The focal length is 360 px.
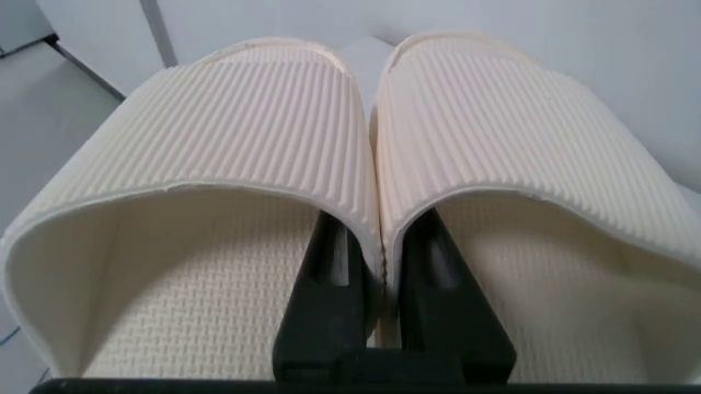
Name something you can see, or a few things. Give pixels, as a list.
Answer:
- slippers [242, 142]

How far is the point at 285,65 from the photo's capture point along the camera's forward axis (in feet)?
0.575

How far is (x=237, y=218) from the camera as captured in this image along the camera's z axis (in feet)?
0.622

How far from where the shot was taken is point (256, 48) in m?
0.193
